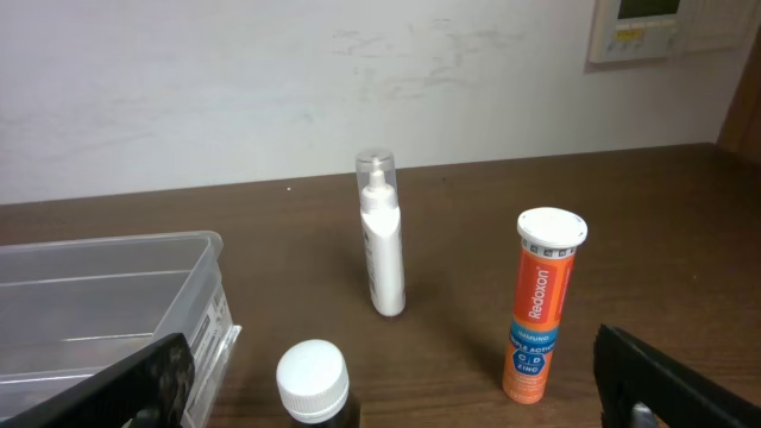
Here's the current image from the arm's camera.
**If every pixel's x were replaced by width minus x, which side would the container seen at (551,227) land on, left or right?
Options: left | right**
left

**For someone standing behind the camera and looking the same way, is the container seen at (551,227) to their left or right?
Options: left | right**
right

